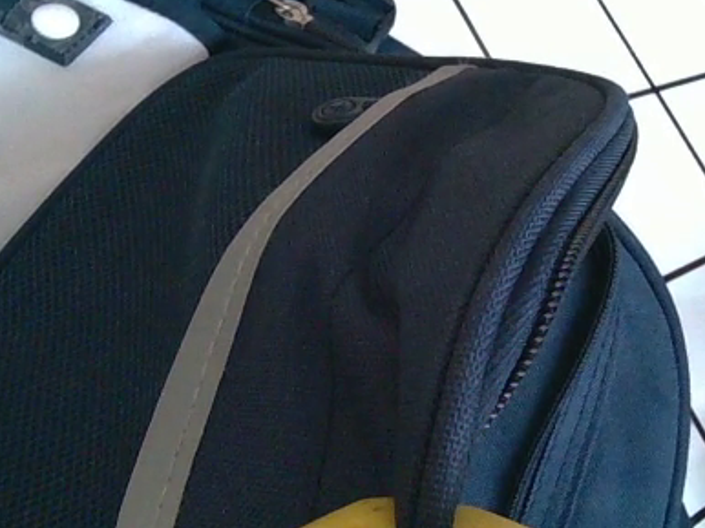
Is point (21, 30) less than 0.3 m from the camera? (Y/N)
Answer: Y.
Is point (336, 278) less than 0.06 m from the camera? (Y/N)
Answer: N.
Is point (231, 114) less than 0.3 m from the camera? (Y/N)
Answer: Y.
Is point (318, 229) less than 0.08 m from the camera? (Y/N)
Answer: N.
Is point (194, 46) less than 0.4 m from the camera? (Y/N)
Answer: Y.
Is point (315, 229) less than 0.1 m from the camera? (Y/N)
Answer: N.
